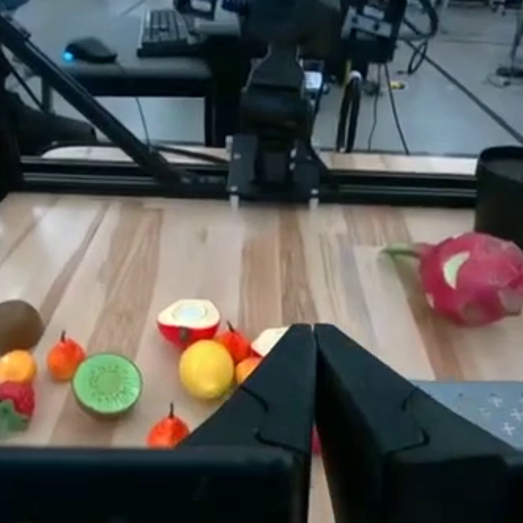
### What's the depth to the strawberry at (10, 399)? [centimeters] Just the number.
36.8

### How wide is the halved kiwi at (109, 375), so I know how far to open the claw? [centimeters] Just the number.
5.0

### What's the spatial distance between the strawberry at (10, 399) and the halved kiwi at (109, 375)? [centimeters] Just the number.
7.0

